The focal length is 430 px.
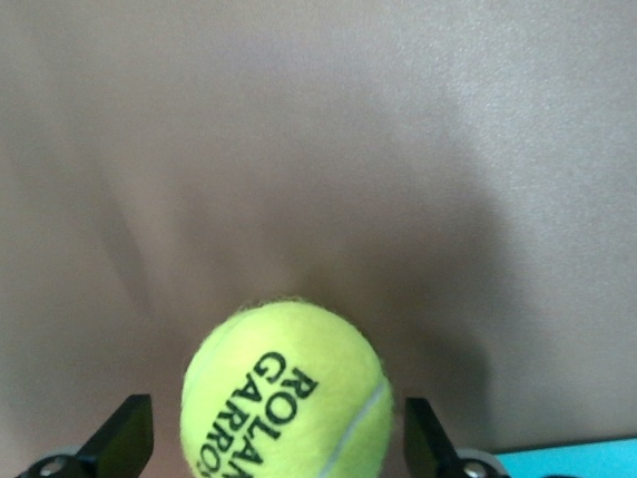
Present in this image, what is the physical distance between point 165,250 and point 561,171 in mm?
145

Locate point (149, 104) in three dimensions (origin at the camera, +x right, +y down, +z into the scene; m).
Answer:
(-0.063, -0.050, 0.161)

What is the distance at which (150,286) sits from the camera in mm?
176

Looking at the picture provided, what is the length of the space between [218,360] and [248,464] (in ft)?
0.10

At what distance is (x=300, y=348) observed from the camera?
124 millimetres

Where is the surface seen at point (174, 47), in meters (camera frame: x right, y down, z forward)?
(-0.052, -0.069, 0.155)

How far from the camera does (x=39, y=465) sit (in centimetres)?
10.4

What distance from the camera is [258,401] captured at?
119 millimetres

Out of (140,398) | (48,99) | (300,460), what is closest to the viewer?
(300,460)

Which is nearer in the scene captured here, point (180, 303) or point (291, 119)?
point (291, 119)

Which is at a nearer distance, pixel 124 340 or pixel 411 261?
pixel 411 261

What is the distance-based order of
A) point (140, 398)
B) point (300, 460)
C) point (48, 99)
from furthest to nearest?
point (48, 99), point (140, 398), point (300, 460)

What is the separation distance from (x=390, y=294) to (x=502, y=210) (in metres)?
0.05

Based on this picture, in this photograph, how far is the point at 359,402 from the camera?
0.12 m

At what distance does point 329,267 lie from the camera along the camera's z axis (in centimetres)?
15.9

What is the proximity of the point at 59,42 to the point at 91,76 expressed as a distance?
18 mm

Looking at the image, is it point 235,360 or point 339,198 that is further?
point 339,198

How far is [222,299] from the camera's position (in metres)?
0.17

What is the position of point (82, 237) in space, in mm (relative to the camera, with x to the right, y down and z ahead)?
(-99, 0, 178)

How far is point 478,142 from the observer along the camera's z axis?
0.461 ft

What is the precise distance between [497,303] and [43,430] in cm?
21.6

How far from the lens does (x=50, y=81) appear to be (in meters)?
0.17

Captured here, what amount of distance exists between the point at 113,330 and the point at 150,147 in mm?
81
